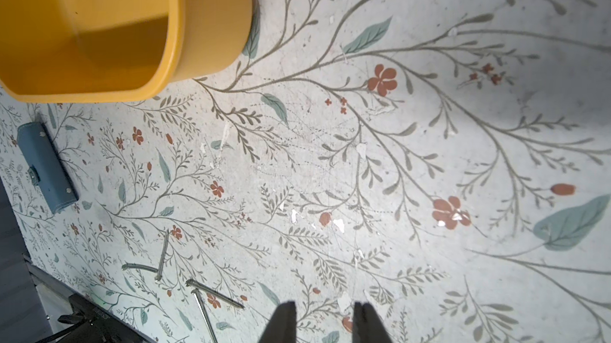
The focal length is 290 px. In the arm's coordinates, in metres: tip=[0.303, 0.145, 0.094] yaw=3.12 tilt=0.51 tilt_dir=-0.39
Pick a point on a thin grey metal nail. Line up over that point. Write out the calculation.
Thin grey metal nail: at (191, 283)
Spot straight below the gripper: (399, 205)
Gap right in the picture: about -0.205 m
Gap up in the picture: about -0.128 m
Picture right, in the arm's axes = (cos(yaw), sin(yaw)) = (cos(3.12), sin(3.12)) = (-1.000, 0.022)
Picture up, in the arm's axes = (-sin(yaw), cos(yaw)) = (-0.022, -1.000)
Move = gap right * picture right + gap up * picture up = -0.205 * (-1.000, 0.022) + (-0.128) * (-0.022, -1.000) = (0.208, 0.123) m
Target = tip + move = (0.303, 0.145) + (0.208, 0.123) = (0.511, 0.268) m
Length of the move = sqrt(0.208^2 + 0.123^2) = 0.242 m
Already lined up (within 0.02 m)? 0.242 >= 0.02, so no
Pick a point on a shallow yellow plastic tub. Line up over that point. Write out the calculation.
Shallow yellow plastic tub: at (88, 31)
Spot straight below the gripper: (399, 205)
Gap right in the picture: about -0.290 m
Gap up in the picture: about 0.101 m
Picture right, in the arm's axes = (cos(yaw), sin(yaw)) = (cos(3.12), sin(3.12)) = (-1.000, 0.022)
Picture up, in the arm's axes = (-sin(yaw), cos(yaw)) = (-0.022, -1.000)
Move = gap right * picture right + gap up * picture up = -0.290 * (-1.000, 0.022) + 0.101 * (-0.022, -1.000) = (0.288, -0.107) m
Target = tip + move = (0.303, 0.145) + (0.288, -0.107) = (0.591, 0.038) m
Length of the move = sqrt(0.288^2 + (-0.107)^2) = 0.307 m
Already lined up (within 0.02 m)? 0.307 >= 0.02, so no
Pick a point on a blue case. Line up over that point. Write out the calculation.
Blue case: at (45, 172)
Spot straight below the gripper: (399, 205)
Gap right in the picture: about -0.438 m
Gap up in the picture: about -0.049 m (as if seen from straight overhead; perspective puts the point's pixel above the landing spot)
Picture right, in the arm's axes = (cos(yaw), sin(yaw)) = (cos(3.12), sin(3.12)) = (-1.000, 0.022)
Picture up, in the arm's axes = (-sin(yaw), cos(yaw)) = (-0.022, -1.000)
Move = gap right * picture right + gap up * picture up = -0.438 * (-1.000, 0.022) + (-0.049) * (-0.022, -1.000) = (0.439, 0.039) m
Target = tip + move = (0.303, 0.145) + (0.439, 0.039) = (0.742, 0.184) m
Length of the move = sqrt(0.439^2 + 0.039^2) = 0.441 m
Already lined up (within 0.02 m)? 0.441 >= 0.02, so no
